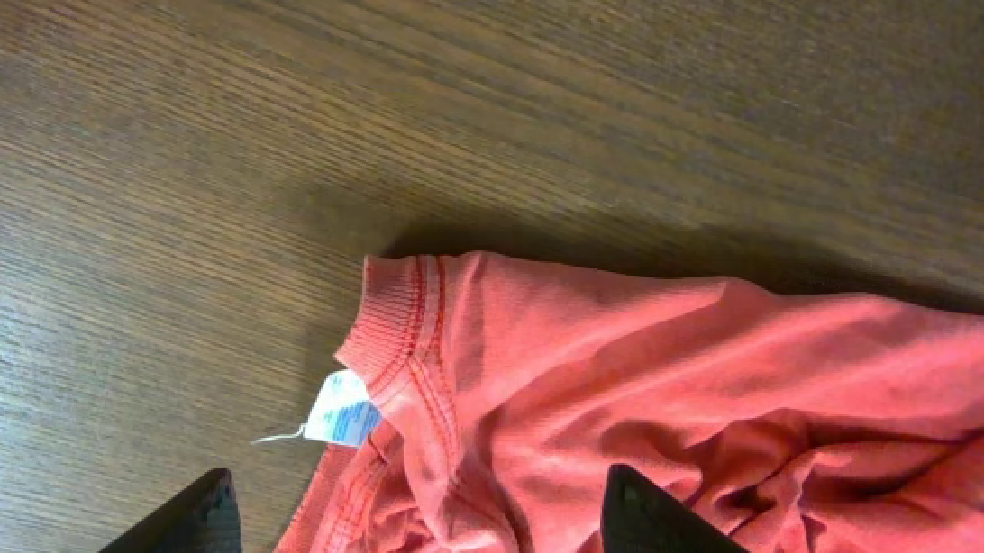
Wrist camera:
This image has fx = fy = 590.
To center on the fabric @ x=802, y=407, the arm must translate right.
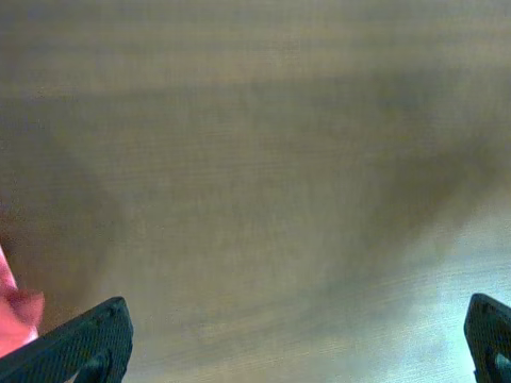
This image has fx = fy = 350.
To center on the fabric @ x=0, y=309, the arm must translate left.
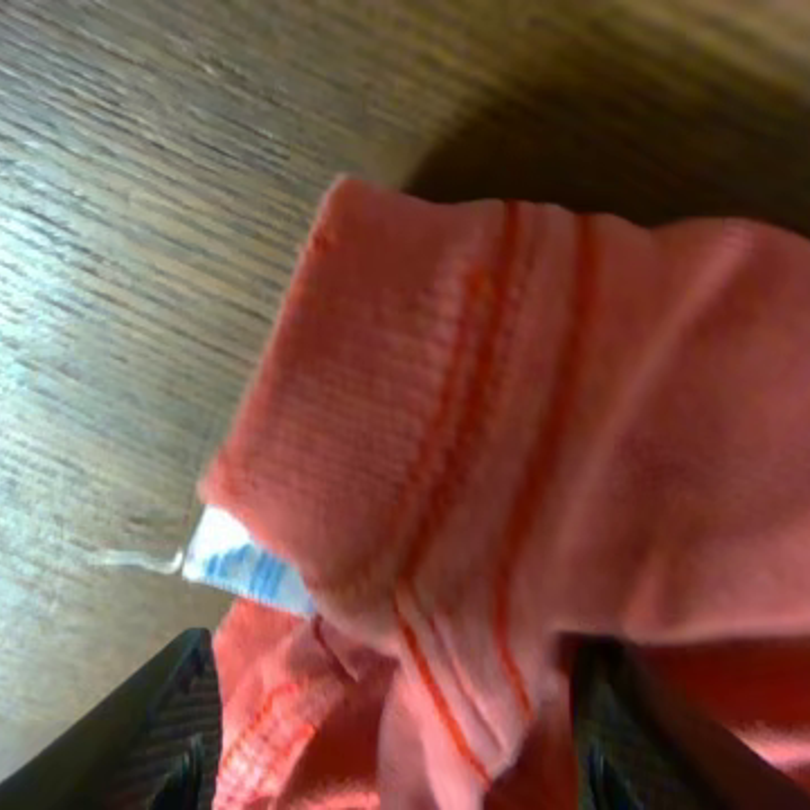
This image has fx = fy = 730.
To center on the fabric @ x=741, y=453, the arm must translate right.
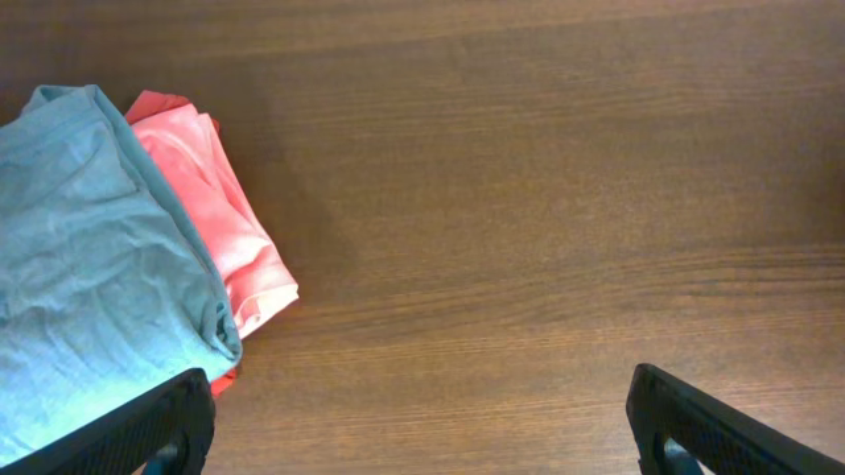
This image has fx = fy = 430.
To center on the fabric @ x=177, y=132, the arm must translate left.
